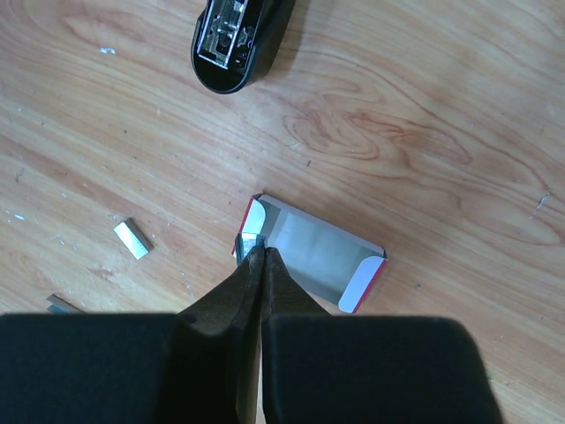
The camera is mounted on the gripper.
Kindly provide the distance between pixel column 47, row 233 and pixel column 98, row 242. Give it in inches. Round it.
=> 2 in
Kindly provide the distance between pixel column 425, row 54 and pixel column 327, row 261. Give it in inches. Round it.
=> 4 in
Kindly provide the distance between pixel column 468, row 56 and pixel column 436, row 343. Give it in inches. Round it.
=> 5 in
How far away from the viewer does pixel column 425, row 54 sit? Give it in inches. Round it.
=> I'd say 5 in.
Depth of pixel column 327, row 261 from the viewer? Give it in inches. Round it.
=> About 7 in.
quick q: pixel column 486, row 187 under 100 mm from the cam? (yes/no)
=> no
